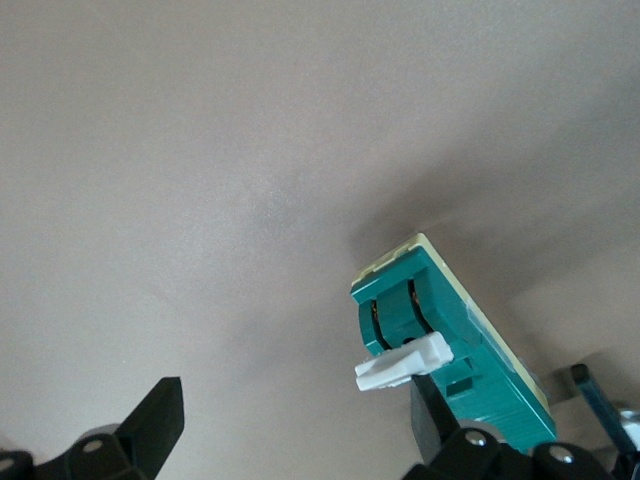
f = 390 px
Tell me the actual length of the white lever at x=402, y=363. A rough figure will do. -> 4 cm
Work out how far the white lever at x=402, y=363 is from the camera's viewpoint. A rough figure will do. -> 15 cm
